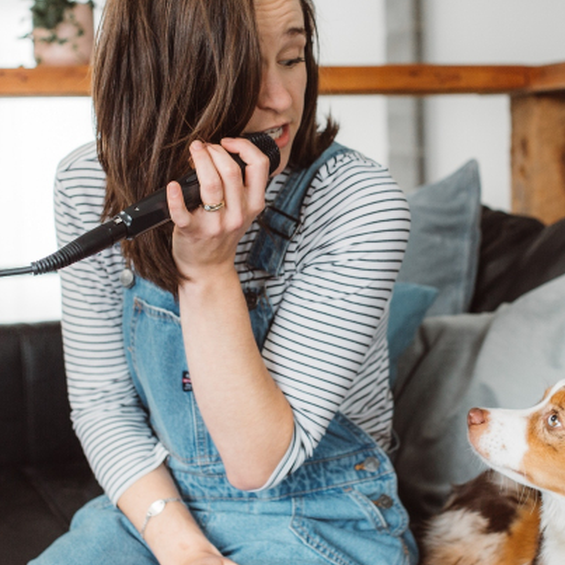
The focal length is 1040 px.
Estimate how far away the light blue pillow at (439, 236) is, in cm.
192.2
